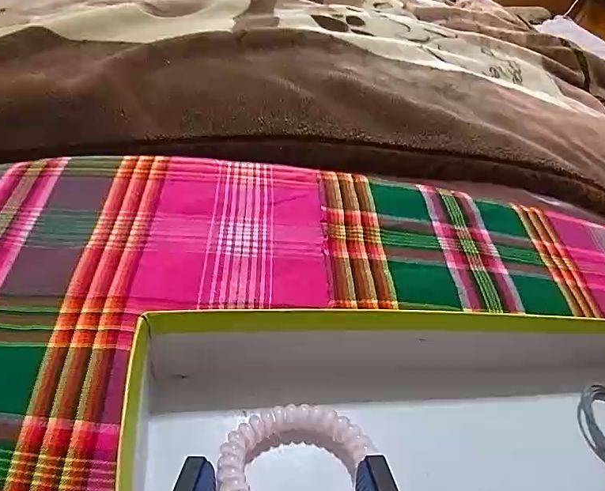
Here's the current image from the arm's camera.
Quick check: how far is the spot at x=212, y=129 from the brown blanket @ x=256, y=84? Use inches.
Answer: 4 in
Which has the larger distance to the camera, the brown blanket @ x=256, y=84 or the spot at x=301, y=324?
Answer: The brown blanket @ x=256, y=84
Depth reading at the spot at x=212, y=129? Use inches.
Answer: 22 in
